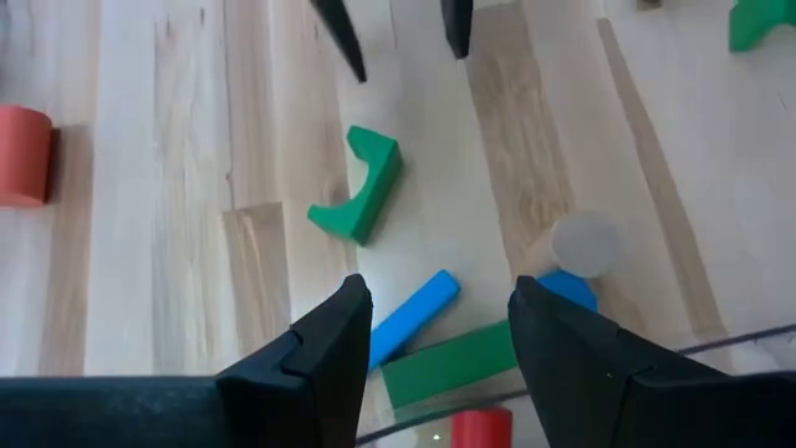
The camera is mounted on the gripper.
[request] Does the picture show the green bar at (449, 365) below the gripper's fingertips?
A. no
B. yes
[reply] B.
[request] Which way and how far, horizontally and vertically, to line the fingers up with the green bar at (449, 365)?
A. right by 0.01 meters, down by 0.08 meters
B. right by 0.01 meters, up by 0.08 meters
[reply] A.
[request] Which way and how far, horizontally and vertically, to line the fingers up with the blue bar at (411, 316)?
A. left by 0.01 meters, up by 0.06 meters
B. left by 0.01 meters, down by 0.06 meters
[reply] B.
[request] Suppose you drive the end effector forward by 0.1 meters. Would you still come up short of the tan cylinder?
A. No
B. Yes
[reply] A.
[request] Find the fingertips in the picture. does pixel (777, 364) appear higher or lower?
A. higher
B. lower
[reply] B.
